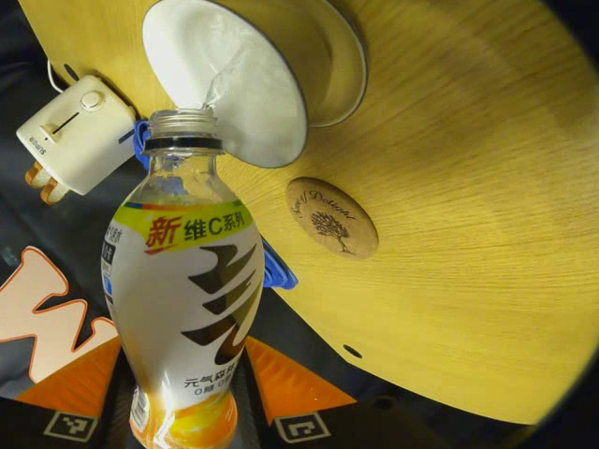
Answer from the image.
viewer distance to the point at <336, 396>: 9 cm
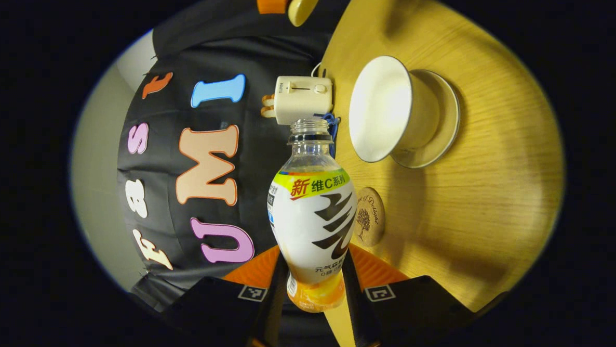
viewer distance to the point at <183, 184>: 57 cm
